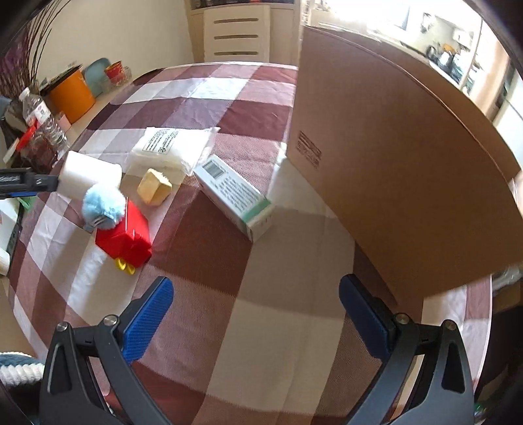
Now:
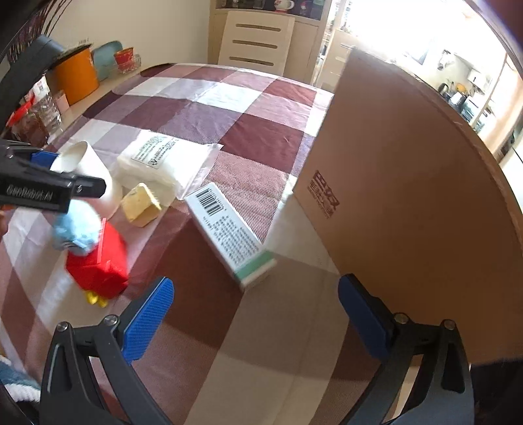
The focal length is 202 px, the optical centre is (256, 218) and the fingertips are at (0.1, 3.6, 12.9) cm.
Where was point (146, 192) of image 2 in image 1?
[155, 175]
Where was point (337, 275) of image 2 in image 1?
[335, 219]
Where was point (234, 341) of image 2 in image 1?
[249, 288]
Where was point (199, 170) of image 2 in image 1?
[203, 150]
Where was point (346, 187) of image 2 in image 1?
[325, 139]
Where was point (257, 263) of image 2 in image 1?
[259, 209]
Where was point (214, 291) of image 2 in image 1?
[227, 244]
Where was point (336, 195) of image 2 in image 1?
[317, 146]
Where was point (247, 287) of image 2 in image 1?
[254, 234]
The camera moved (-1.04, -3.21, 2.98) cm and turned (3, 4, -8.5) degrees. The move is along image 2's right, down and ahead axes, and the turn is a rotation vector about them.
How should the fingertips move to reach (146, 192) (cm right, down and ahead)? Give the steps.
Match in image 1: (155, 175)
Lens distortion: too large to triangulate
Depth ≈ 17.1 cm
Right of the camera ≈ -10.5 cm
Down from the camera ≈ -2.5 cm
Offset = (right, down, depth) − fingertips = (-10.5, -2.5, 17.1) − (0.1, 3.6, 12.9) = (-10.6, -6.1, 4.2) cm
Would closing now pinch that exact spot? no
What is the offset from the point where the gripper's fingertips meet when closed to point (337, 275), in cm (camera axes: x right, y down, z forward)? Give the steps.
Match in image 1: (335, 219)
Lens distortion: too large to triangulate
Depth ≈ 18.0 cm
Right of the camera ≈ 7.8 cm
Down from the camera ≈ 5.5 cm
Offset = (right, down, depth) − fingertips = (7.8, 5.5, 18.0) − (0.1, 3.6, 12.9) = (7.7, 1.9, 5.1) cm
Would closing now pinch that exact spot? no
